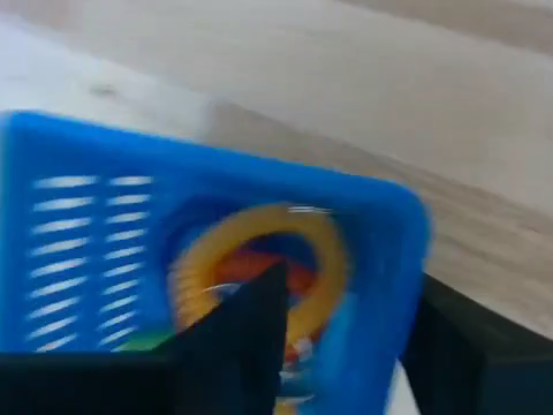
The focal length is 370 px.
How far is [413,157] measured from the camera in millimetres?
119

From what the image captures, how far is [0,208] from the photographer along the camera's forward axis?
107mm

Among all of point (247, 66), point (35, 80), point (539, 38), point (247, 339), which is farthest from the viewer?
point (35, 80)

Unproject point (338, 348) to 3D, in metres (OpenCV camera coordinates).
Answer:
(0.021, 0.047, 0.123)

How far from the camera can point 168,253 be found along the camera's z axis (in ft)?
0.462

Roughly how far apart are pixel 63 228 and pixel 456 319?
4.48 inches

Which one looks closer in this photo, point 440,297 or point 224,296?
point 440,297

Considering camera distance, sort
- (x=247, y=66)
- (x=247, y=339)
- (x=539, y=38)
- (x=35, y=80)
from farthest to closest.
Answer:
(x=35, y=80) → (x=247, y=66) → (x=539, y=38) → (x=247, y=339)

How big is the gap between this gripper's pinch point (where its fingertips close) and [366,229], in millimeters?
16

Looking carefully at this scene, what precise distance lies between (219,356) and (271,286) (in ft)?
0.107

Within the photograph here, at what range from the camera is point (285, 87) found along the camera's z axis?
132 mm

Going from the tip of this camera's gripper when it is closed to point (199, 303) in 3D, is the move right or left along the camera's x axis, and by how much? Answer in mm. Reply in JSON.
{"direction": "left", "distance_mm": 42}

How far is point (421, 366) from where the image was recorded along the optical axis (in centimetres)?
7.9

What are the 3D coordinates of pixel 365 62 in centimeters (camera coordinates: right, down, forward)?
(3.0, -4.8, 12.2)

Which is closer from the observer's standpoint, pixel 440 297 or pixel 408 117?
pixel 440 297

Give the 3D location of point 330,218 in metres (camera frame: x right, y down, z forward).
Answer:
(0.016, 0.003, 0.113)

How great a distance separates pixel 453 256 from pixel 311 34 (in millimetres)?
89

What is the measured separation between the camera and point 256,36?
5.28 inches

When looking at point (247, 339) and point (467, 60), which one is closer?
point (247, 339)

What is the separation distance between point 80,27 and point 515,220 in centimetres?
18.1

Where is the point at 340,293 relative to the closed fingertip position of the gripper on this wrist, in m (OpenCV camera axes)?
(0.000, 0.006, 0.003)

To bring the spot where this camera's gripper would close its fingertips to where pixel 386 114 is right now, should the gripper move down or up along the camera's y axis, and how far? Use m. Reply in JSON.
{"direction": "up", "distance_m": 0.051}

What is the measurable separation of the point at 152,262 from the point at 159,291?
0.037ft

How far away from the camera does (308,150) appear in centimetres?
13.2

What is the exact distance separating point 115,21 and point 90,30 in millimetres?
13

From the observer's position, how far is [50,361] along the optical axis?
0.119ft

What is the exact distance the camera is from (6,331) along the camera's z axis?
0.114 meters
